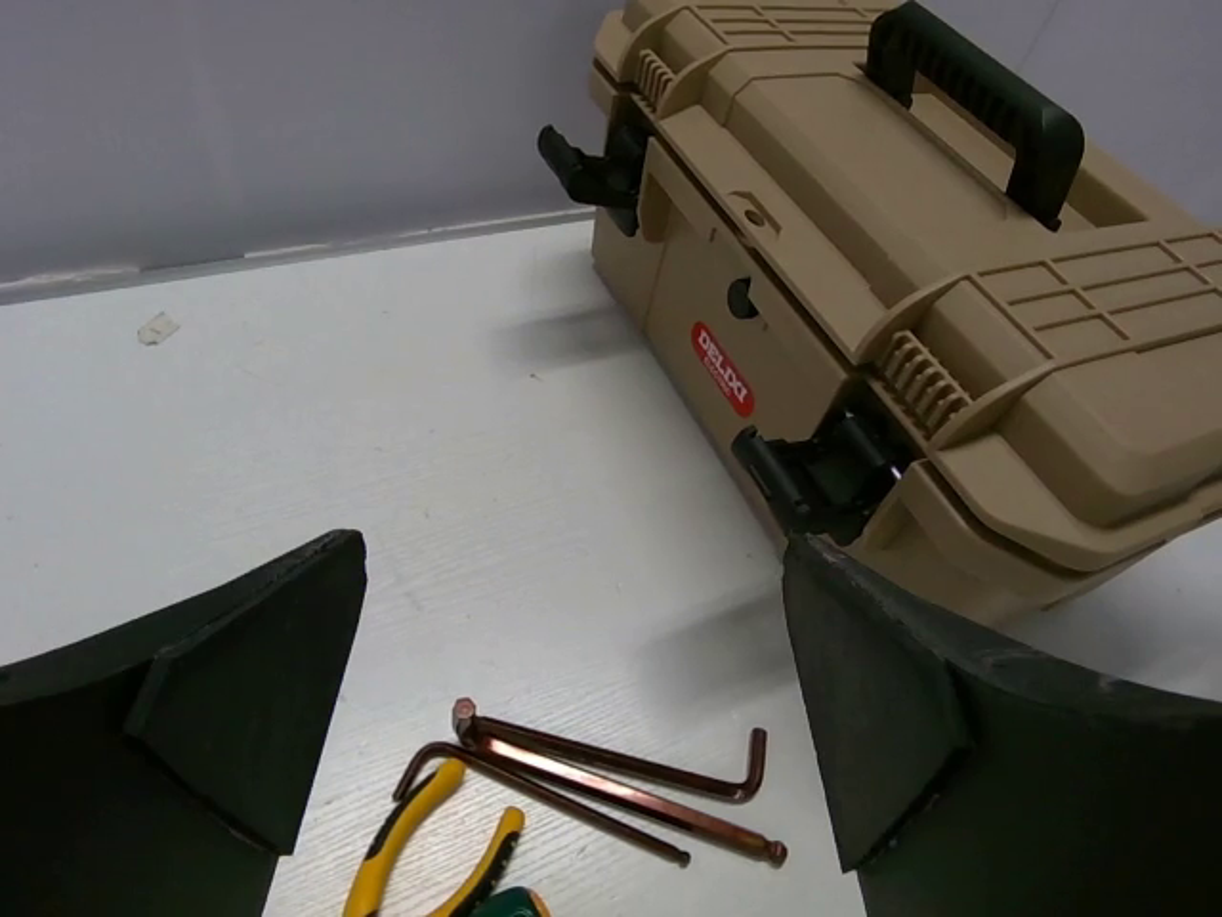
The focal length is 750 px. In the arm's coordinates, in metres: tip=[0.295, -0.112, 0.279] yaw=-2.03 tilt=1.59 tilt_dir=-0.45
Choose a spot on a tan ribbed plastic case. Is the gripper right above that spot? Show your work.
Tan ribbed plastic case: pixel (1037, 354)
Spot straight below the gripper: (494, 858)
Gap right in the image ≈ 0.186 m
Gap up in the image ≈ 0.140 m
Image right, in the arm's axes = (cos(yaw), sin(yaw)) = (cos(-2.03), sin(-2.03)) = (-0.443, -0.896)
Image up, in the arm's axes = (-sin(yaw), cos(yaw)) = (0.896, -0.443)
Move = gap right · image right + gap up · image up = 0.186 · (-0.443, -0.896) + 0.140 · (0.896, -0.443) = (0.043, -0.229) m
Target = tip + move = (0.295, -0.112) + (0.043, -0.229) = (0.338, -0.341) m
Length of the move = √(0.043² + (-0.229)²) = 0.233 m
Lined up (within 0.02 m)? 0.233 ≥ 0.02, so no
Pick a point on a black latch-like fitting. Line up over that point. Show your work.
Black latch-like fitting: pixel (604, 182)
Spot straight below the gripper: (494, 858)
Gap right in the image ≈ 0.026 m
Gap up in the image ≈ 0.359 m
Image right, in the arm's axes = (cos(yaw), sin(yaw)) = (cos(-2.03), sin(-2.03)) = (-0.443, -0.896)
Image up, in the arm's axes = (-sin(yaw), cos(yaw)) = (0.896, -0.443)
Move = gap right · image right + gap up · image up = 0.026 · (-0.443, -0.896) + 0.359 · (0.896, -0.443) = (0.310, -0.182) m
Target = tip + move = (0.295, -0.112) + (0.310, -0.182) = (0.605, -0.294) m
Length of the move = √(0.310² + (-0.182)²) = 0.359 m
Already lined up (within 0.02 m)? 0.359 ≥ 0.02, so no
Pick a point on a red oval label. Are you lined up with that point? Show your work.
Red oval label: pixel (711, 352)
Spot straight below the gripper: (494, 858)
Gap right in the image ≈ 0.107 m
Gap up in the image ≈ 0.288 m
Image right, in the arm's axes = (cos(yaw), sin(yaw)) = (cos(-2.03), sin(-2.03)) = (-0.443, -0.896)
Image up, in the arm's axes = (-sin(yaw), cos(yaw)) = (0.896, -0.443)
Move = gap right · image right + gap up · image up = 0.107 · (-0.443, -0.896) + 0.288 · (0.896, -0.443) = (0.211, -0.223) m
Target = tip + move = (0.295, -0.112) + (0.211, -0.223) = (0.506, -0.335) m
Length of the move = √(0.211² + (-0.223)²) = 0.307 m
Lined up (within 0.02 m)? 0.307 ≥ 0.02, so no
